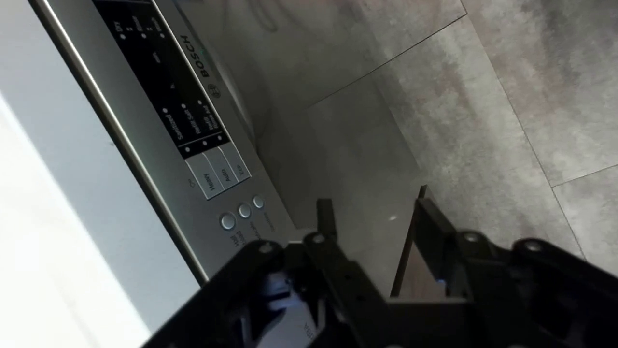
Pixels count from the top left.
1. How far away does the dark display near (x=167, y=87) sit from the point where this was shot?
around 23.4 cm
2. Calculate the distance from the dark display near (x=167, y=87) to the spot at pixel (x=598, y=144).
around 92.2 cm
3. Which is nearer to us in this shot, the spot at pixel (x=598, y=144) or the spot at pixel (x=7, y=152)?
the spot at pixel (x=7, y=152)
4. Give me the depth of the spot at pixel (x=147, y=257).
around 18.5 cm
5. Range to the spot at pixel (x=113, y=91)?
around 20.4 cm
